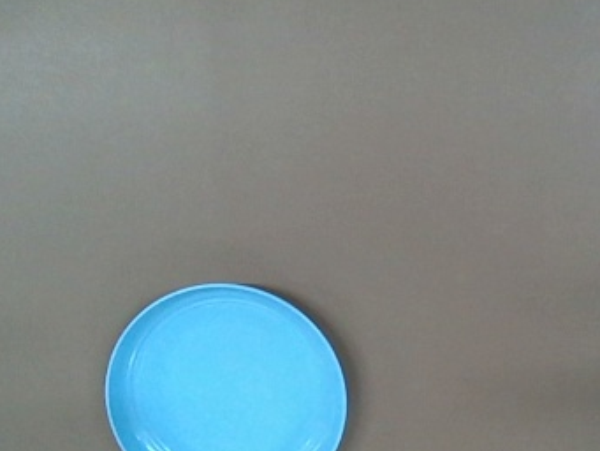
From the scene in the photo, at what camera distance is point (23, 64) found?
566mm

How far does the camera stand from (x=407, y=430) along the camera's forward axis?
565 millimetres

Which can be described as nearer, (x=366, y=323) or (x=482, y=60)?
(x=482, y=60)

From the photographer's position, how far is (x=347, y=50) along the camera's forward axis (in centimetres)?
53.4

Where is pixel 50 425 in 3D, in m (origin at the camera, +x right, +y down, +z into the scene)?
(-0.216, 0.174, 0.603)

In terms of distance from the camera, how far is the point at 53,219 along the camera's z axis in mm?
579

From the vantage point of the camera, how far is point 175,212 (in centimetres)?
56.6

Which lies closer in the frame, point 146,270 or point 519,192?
point 519,192

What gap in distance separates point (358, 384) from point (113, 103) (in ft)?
0.98

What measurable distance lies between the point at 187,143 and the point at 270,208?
8.1cm

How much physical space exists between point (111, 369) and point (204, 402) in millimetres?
81

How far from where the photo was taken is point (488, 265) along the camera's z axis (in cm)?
54.0

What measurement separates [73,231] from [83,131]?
0.08 metres

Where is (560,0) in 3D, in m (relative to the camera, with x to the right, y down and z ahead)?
(0.196, -0.169, 0.510)

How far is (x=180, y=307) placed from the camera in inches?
22.48

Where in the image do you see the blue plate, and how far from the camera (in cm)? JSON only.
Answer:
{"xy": [226, 395], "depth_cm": 57.7}

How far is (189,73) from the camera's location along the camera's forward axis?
0.55 meters
